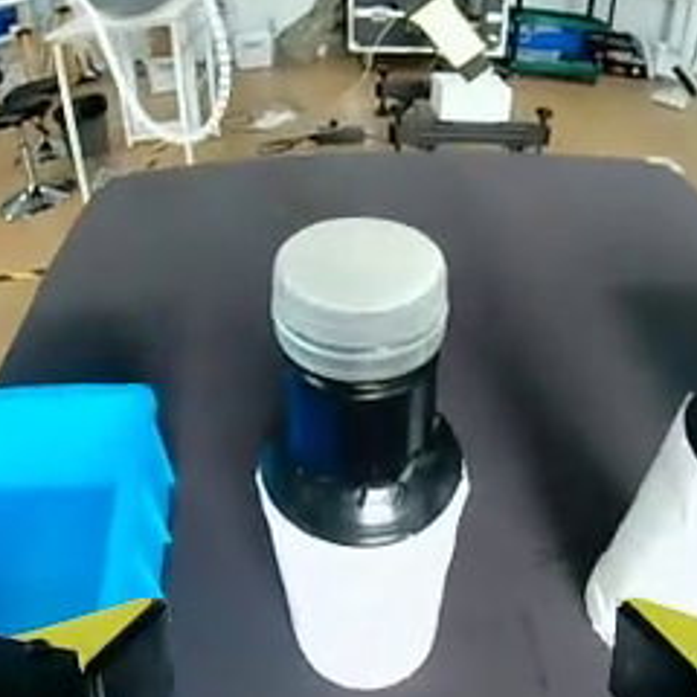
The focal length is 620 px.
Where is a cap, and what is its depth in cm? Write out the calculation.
Pixel: (358, 283)
Endpoints: (274, 300), (448, 300)
Apparent size = 448 − 274 = 174 px
Physical size ≈ 3.8 cm
Distance = focal length × physical size ÷ apparent size = 620 × 3.8 ÷ 174 = 13.5 cm
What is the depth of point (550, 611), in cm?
28.0
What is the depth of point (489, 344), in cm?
42.3
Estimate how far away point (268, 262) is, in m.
0.475
